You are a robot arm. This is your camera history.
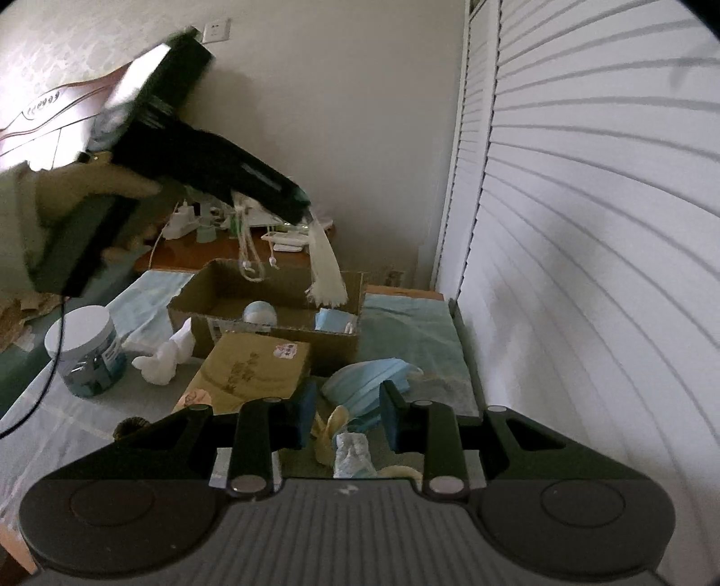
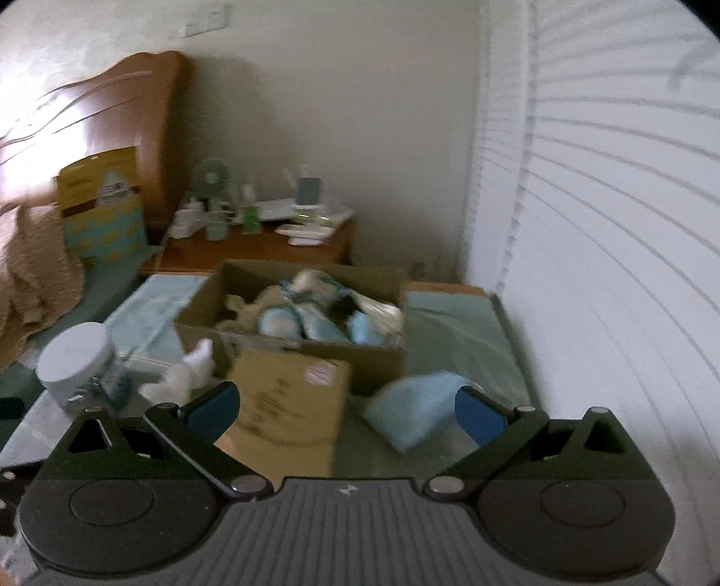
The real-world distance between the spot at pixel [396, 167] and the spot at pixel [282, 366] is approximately 797 mm.
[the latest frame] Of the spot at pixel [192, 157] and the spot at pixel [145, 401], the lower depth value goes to the spot at pixel [145, 401].
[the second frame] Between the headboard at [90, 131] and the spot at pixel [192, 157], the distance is 426 mm.
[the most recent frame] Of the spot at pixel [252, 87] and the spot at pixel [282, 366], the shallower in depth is the spot at pixel [282, 366].
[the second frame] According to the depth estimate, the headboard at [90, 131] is 768 mm from the camera.
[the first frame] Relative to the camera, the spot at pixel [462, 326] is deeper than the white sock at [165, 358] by 182 mm.
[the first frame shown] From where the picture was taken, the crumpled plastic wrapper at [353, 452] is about 236 mm away.
